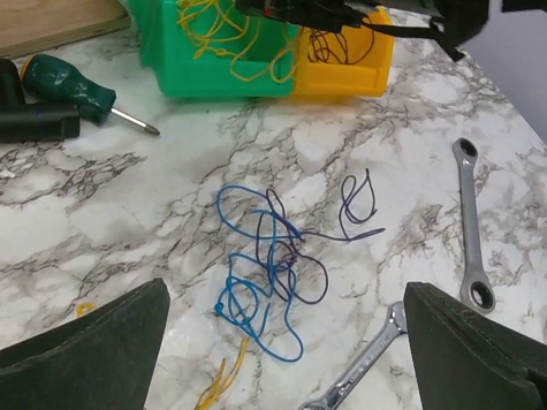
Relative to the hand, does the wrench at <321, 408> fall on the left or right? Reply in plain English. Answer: Right.
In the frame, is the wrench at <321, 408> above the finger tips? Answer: No.
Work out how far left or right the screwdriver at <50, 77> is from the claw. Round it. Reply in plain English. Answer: From here, 17 centimeters to the left.
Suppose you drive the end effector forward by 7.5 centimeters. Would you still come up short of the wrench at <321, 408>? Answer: No
